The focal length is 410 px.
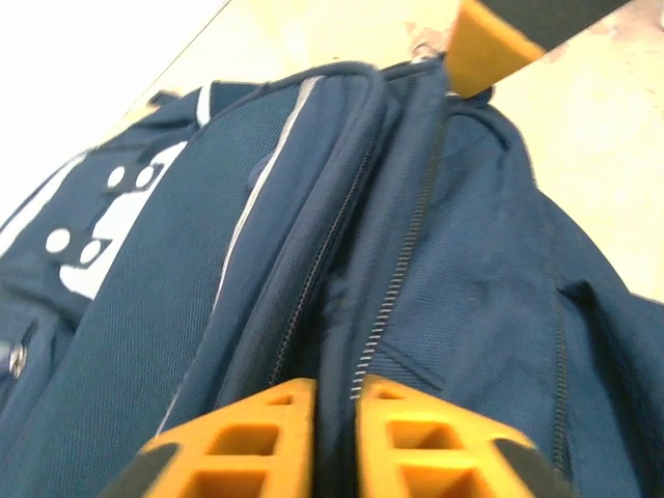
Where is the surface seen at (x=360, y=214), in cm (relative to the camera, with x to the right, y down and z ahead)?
(0.9, -0.9, 10.8)

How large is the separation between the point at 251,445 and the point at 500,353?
0.074 m

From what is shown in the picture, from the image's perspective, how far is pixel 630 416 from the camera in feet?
0.444

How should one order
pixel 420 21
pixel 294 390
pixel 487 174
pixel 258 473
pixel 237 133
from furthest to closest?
pixel 420 21
pixel 237 133
pixel 487 174
pixel 294 390
pixel 258 473

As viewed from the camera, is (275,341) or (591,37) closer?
(275,341)

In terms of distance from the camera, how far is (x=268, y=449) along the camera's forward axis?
72 millimetres

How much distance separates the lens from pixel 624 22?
0.354 meters

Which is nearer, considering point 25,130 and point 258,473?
point 258,473

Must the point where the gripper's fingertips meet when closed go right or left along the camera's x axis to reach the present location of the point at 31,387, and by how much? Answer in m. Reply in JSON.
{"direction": "left", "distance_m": 0.150}

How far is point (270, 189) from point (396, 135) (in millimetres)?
45

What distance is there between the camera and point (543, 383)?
111 millimetres

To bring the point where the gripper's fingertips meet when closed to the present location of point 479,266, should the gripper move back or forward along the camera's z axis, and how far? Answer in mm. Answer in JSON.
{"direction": "forward", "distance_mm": 30}

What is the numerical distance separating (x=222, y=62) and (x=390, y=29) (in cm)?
21.8

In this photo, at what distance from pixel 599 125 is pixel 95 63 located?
590 millimetres

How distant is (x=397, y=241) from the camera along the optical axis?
9.9 centimetres

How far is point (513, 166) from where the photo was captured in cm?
14.6

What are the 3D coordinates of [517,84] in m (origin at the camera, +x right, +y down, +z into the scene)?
(0.165, -0.141, 0.348)

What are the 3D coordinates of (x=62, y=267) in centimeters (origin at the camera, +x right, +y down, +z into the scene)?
(-16.3, 1.3, 24.6)

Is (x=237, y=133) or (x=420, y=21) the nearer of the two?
(x=237, y=133)

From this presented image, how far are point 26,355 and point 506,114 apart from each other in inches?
14.63

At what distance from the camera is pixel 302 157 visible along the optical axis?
0.456 feet

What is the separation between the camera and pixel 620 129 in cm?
29.3

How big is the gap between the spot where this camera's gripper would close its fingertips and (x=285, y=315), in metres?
0.021

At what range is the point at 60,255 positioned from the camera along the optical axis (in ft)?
0.830

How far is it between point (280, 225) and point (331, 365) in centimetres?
5.6

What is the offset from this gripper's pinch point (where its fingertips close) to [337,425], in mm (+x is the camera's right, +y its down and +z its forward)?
(1, -1, -18)

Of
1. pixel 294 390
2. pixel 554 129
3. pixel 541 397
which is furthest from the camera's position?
pixel 554 129
